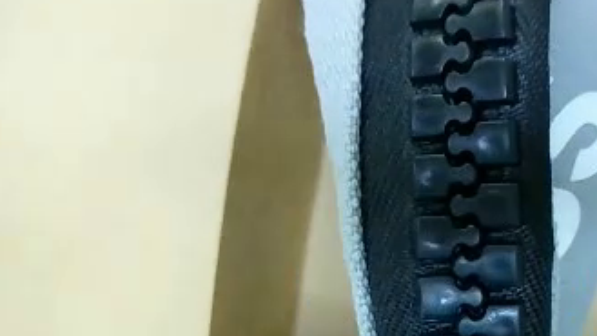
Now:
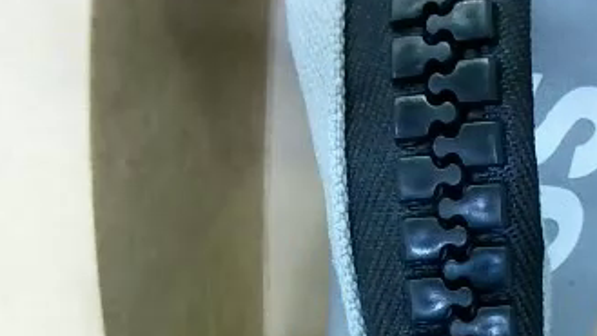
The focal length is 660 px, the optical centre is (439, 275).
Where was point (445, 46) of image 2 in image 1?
moved
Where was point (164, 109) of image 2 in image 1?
[281, 67]
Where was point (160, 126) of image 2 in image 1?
[277, 76]
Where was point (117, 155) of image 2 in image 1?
[256, 79]
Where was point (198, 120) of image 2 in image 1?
[295, 83]
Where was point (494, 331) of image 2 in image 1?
moved
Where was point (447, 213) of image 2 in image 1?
moved
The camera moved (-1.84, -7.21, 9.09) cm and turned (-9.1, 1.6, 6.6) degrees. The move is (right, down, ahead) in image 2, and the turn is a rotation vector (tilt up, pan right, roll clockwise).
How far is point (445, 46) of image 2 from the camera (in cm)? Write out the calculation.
Match in image 1: it moved, so can't triangulate
Depth ~ 6.9 cm
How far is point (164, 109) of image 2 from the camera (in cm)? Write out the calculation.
Match in image 1: (281, 67)
Lens distortion: too large to triangulate
Depth ~ 13.1 cm
